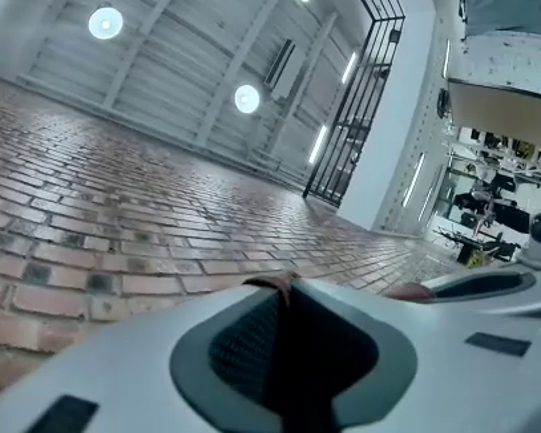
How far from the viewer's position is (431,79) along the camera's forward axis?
2600 mm

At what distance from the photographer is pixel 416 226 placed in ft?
19.646

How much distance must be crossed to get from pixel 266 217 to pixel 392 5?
5.610 meters

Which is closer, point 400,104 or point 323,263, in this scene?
point 323,263

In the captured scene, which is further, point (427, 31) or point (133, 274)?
point (427, 31)

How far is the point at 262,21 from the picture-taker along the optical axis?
11.106ft

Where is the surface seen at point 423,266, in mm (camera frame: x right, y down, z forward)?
(1469, 549, 1671)

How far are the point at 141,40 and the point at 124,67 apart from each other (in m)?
0.593

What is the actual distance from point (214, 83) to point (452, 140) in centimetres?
480.8

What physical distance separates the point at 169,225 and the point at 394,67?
432.1 centimetres

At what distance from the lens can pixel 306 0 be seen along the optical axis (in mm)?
3505

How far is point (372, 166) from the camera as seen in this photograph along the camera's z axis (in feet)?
9.608

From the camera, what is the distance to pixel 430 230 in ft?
19.514

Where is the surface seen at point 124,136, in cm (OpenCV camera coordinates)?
(-162.2, -80.6, 183.3)

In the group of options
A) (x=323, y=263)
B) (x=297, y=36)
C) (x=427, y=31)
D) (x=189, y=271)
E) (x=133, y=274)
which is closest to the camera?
(x=133, y=274)

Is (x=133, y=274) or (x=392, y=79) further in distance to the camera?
(x=392, y=79)

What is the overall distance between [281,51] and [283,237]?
5.253 m

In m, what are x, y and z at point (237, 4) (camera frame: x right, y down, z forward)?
(-0.881, -4.670, 2.966)

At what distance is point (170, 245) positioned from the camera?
0.548m

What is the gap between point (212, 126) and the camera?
13.447 ft

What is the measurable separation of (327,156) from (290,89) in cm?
213.1

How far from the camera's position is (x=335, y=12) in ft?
13.016

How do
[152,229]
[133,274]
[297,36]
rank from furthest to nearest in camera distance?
[297,36], [152,229], [133,274]
